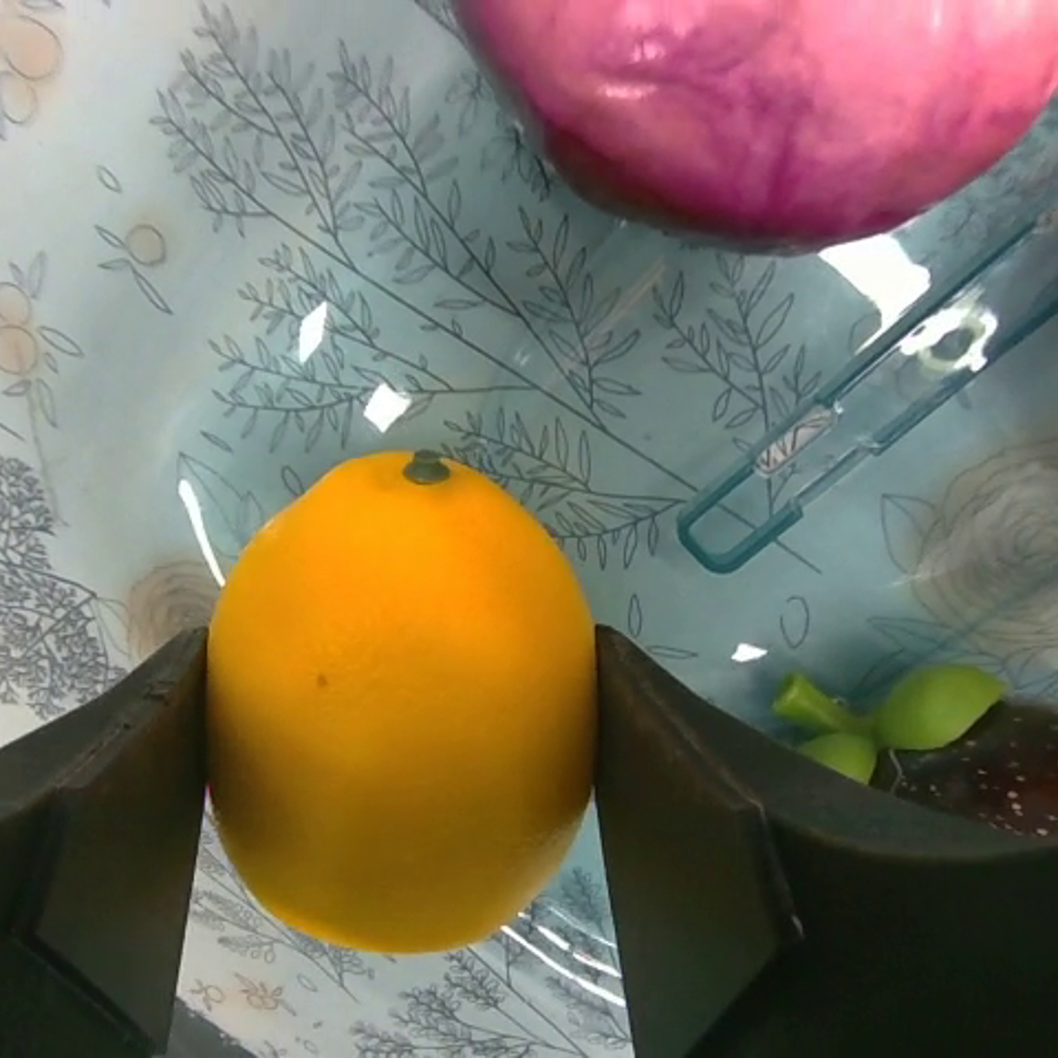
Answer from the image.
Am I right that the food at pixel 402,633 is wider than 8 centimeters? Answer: No.
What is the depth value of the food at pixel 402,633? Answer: 11.5 centimeters.
